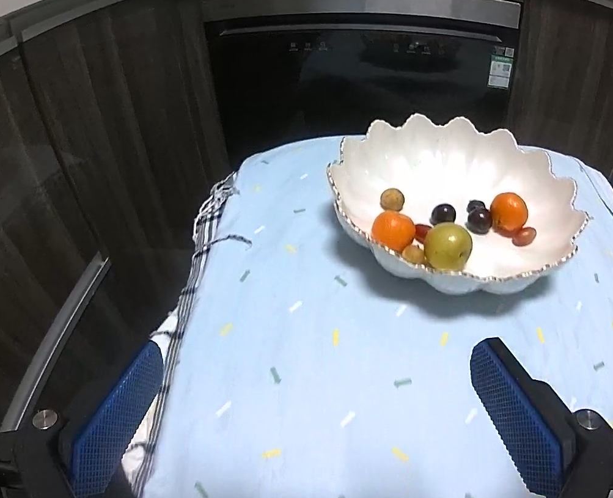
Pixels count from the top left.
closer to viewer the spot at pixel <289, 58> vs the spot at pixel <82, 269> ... the spot at pixel <82, 269>
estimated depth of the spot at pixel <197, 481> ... 23.0 cm
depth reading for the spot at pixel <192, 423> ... 26.3 cm
